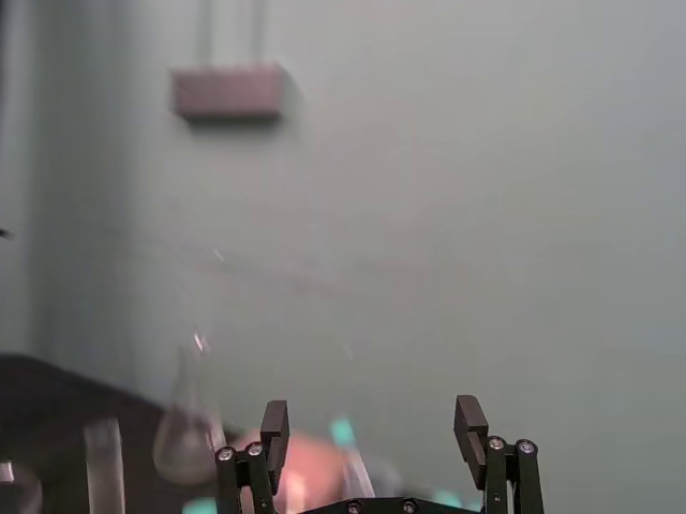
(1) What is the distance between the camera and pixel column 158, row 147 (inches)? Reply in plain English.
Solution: The depth is 30.9 inches.
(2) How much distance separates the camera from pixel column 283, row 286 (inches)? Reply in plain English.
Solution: Pixel column 283, row 286 sits about 29.0 inches away.
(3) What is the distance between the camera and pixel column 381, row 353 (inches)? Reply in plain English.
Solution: Around 27.4 inches.
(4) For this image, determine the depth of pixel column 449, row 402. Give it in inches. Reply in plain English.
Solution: Depth: 25.2 inches.
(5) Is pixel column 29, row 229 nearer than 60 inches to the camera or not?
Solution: Yes.
